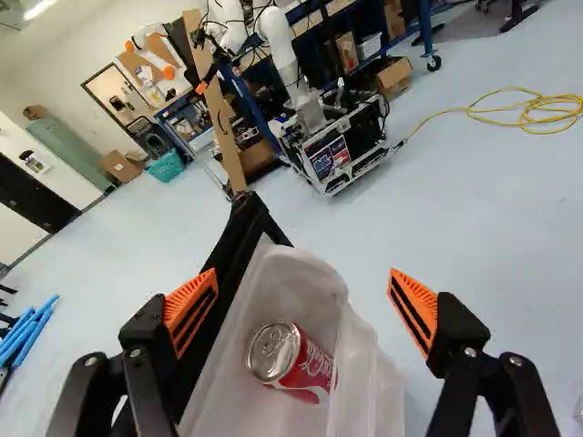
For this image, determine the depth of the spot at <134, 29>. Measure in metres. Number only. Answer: 4.65
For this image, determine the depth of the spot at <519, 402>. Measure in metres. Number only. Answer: 0.08
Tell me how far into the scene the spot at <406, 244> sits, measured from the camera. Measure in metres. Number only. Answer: 1.03
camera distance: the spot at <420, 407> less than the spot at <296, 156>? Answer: Yes.
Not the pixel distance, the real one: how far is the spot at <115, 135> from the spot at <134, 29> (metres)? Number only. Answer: 2.40
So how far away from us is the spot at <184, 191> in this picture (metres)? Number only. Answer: 2.97
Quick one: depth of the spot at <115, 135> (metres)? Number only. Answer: 5.37
